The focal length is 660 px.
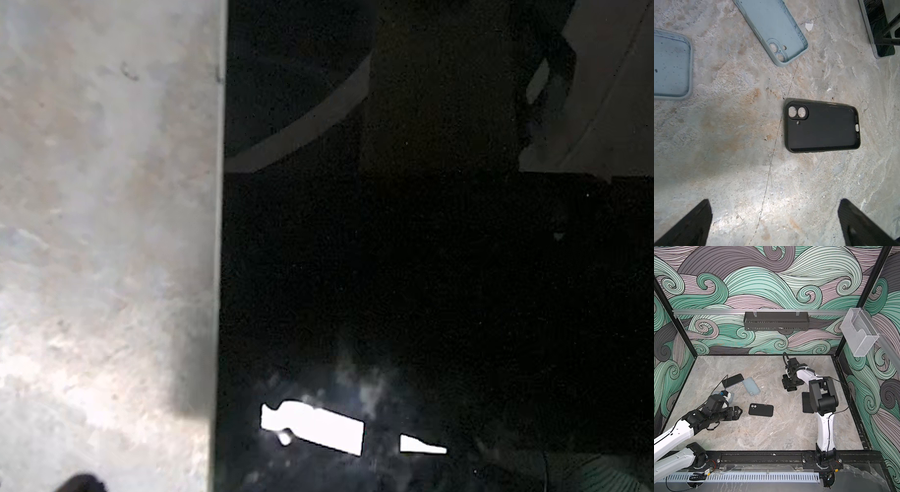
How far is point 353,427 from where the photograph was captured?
0.354 ft

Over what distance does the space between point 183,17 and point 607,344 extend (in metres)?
0.077

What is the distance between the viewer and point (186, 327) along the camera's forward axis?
11.3 cm

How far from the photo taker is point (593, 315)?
0.318ft

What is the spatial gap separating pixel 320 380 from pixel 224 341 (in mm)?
16

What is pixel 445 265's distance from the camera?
98 millimetres

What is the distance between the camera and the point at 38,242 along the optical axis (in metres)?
0.112

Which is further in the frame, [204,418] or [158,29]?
[204,418]

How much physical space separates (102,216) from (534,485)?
7.8 cm

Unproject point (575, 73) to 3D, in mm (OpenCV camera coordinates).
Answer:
(34, -22, 86)

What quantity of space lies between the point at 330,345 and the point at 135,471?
0.142 ft

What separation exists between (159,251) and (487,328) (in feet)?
0.171

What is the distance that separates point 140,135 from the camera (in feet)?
0.340

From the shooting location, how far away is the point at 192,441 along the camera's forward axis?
0.396 ft

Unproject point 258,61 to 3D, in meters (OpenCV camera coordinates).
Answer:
(-0.009, -0.024, 0.090)

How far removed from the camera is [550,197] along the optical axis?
9.2cm

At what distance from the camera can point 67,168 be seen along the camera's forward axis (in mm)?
107

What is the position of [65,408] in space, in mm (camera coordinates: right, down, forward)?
(-42, 24, 122)

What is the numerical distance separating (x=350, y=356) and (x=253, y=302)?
0.65 inches
